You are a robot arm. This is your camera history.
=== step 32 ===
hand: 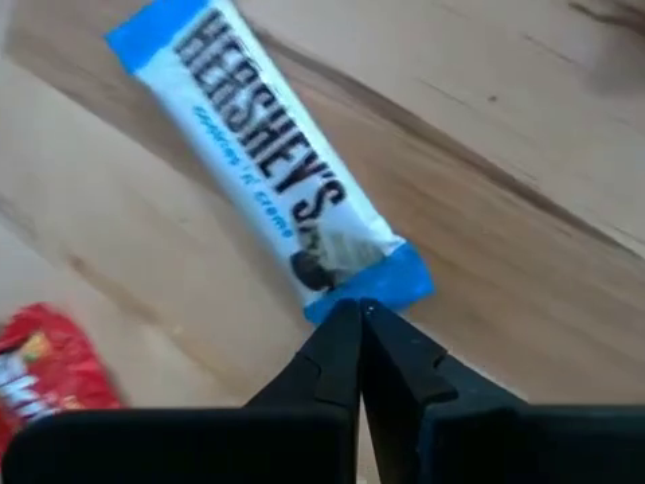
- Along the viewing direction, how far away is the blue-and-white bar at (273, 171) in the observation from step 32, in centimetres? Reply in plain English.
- Roughly 10.3 cm from the viewpoint.
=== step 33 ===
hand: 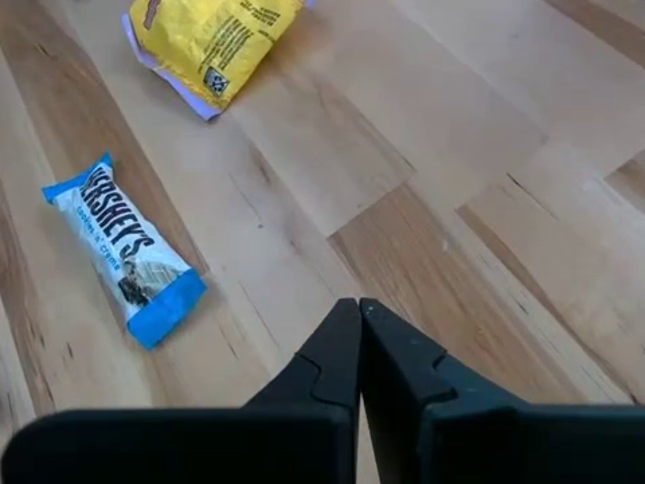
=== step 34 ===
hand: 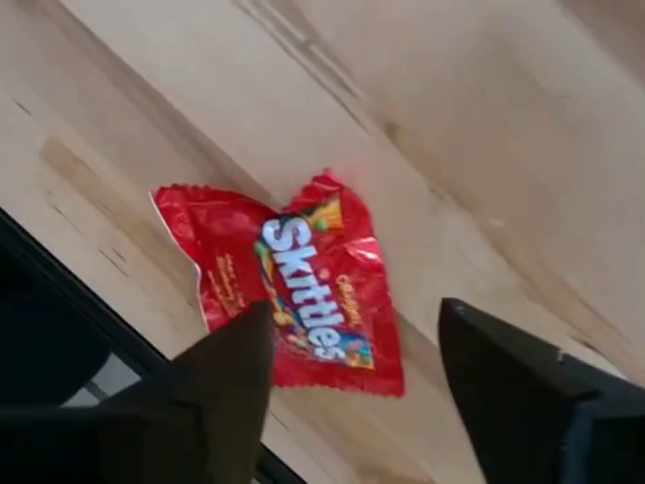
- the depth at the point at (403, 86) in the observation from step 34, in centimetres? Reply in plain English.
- Depth: 11.5 cm.
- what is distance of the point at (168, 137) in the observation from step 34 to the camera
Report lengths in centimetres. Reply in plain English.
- About 14.4 cm from the camera.
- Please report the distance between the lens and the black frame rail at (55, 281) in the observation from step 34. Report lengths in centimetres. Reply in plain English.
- It's about 19.0 cm away.
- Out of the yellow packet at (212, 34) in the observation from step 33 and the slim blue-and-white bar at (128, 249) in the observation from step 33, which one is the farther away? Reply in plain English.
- I'd go with the yellow packet.
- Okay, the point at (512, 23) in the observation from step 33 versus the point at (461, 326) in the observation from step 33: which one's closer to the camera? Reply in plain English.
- It looks like the point at (461, 326) in the observation from step 33 is nearer.
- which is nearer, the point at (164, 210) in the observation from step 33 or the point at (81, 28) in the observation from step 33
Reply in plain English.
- The point at (164, 210) in the observation from step 33 sits closer.
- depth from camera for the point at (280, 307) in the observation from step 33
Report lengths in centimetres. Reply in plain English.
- I'd estimate 16.2 cm.
